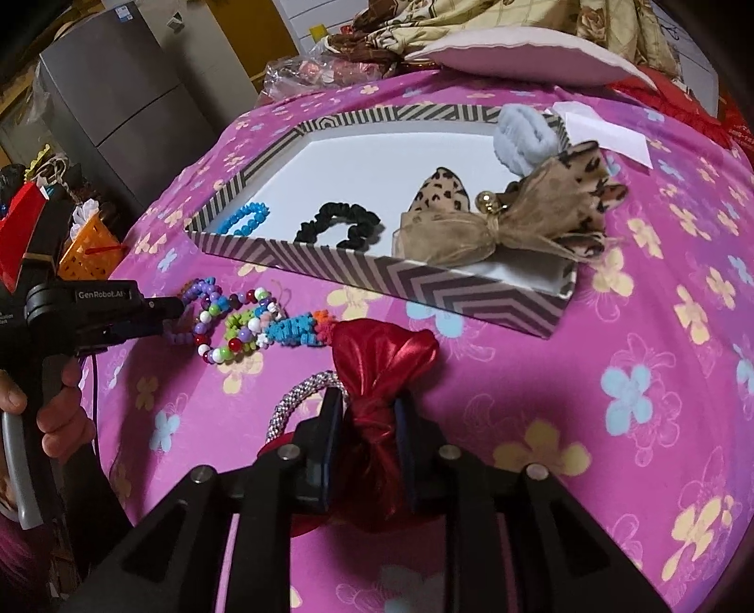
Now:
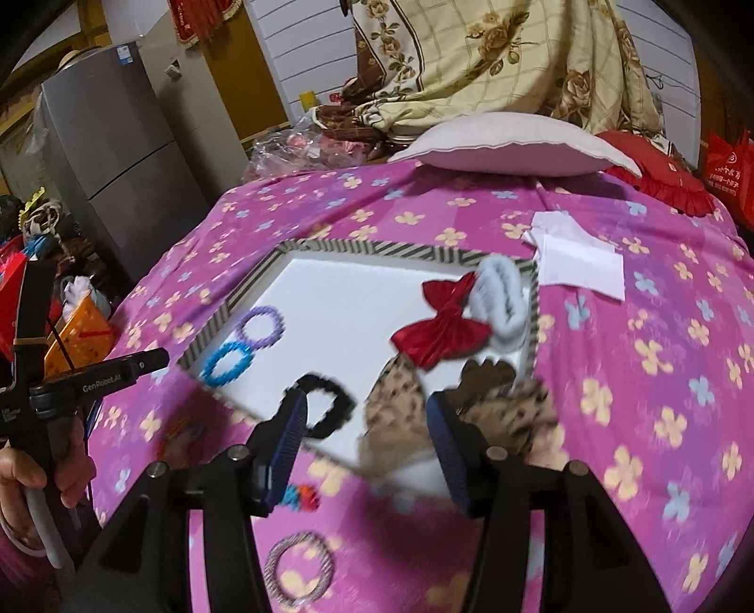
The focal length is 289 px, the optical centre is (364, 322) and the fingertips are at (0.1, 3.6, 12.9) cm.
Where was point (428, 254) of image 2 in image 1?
[451, 113]
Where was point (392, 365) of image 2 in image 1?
[430, 180]
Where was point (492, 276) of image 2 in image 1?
[516, 115]
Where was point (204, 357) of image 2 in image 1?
[216, 225]
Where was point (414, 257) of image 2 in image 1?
[437, 118]
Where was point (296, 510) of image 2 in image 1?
[311, 344]
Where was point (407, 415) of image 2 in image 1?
[452, 211]
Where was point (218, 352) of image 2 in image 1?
[232, 217]
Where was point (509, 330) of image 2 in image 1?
[543, 148]
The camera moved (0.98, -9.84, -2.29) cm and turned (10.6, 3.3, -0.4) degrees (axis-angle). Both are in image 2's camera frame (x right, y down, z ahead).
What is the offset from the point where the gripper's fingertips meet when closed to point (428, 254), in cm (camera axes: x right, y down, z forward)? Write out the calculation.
Same point in image 1: (451, 113)
Lens distortion: too large to triangulate
Depth ~ 29.8 cm
Right of the camera ~ 6.9 cm
Down from the camera ~ -7.3 cm
From the fingertips = (right, down, depth) - fingertips = (6.9, -7.3, 29.8) - (0.1, 3.6, 12.9) = (6.8, -10.9, 16.9) cm
Between the fingers? no
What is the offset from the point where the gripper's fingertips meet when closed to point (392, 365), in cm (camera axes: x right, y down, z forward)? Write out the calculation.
Same point in image 1: (430, 180)
Lens distortion: too large to triangulate
Depth ~ 21.8 cm
Right of the camera = (x - centre x) * depth / focal length = (392 - 364) * 21.8 / 289 = 2.1 cm
Down from the camera = (y - centre y) * depth / focal length = (365 - 322) * 21.8 / 289 = 3.2 cm
From the fingertips = (right, down, depth) - fingertips = (2.1, 3.2, 21.8) - (0.1, 3.6, 12.9) = (2.0, -0.4, 8.9) cm
Between the fingers? no
